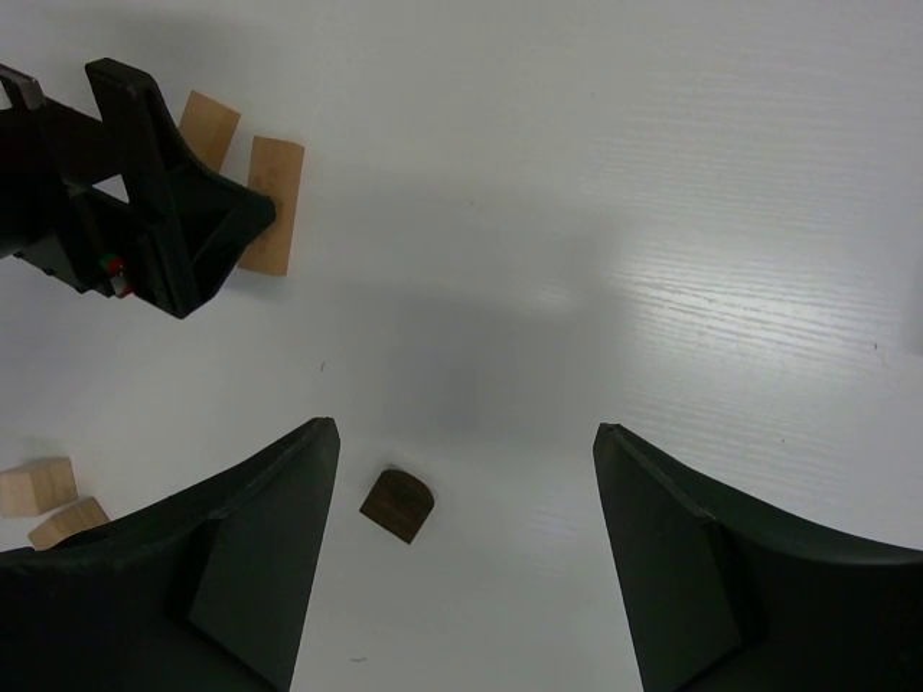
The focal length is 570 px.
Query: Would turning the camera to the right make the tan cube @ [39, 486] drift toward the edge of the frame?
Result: yes
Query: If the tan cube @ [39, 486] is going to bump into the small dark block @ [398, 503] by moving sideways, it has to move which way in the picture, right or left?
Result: right
